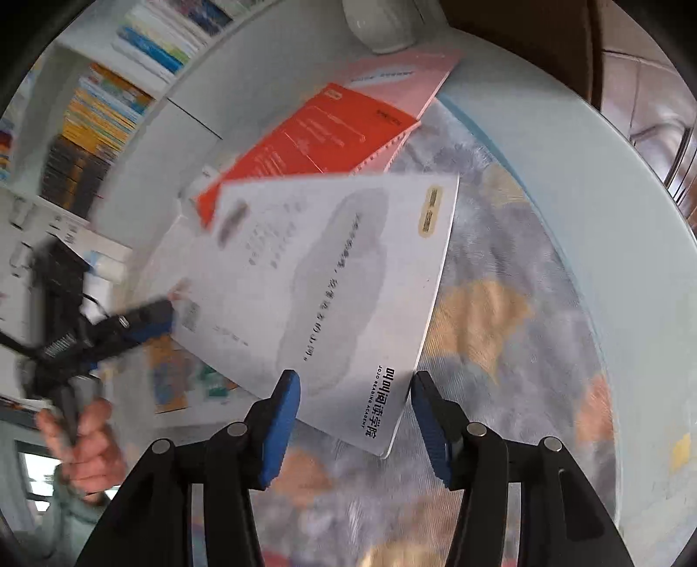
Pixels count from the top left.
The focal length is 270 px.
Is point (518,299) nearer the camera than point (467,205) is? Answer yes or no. yes
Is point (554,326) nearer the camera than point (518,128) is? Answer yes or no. yes
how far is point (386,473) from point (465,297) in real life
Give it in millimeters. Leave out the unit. 103
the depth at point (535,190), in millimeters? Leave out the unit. 122
